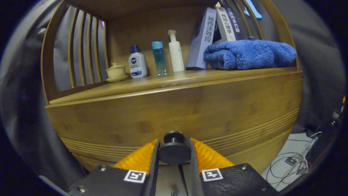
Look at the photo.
Looking through the camera, the folded towel seen at <248, 54> is about 0.138 m away.
In this image, the depth of the countertop seen at <143, 84> is roughly 0.147 m.
The segment joining the spot at <180, 40> and the folded towel seen at <248, 54> has a length of 0.374 m.
From where the picture was taken, the drawer seen at <175, 112> is about 0.141 m away.
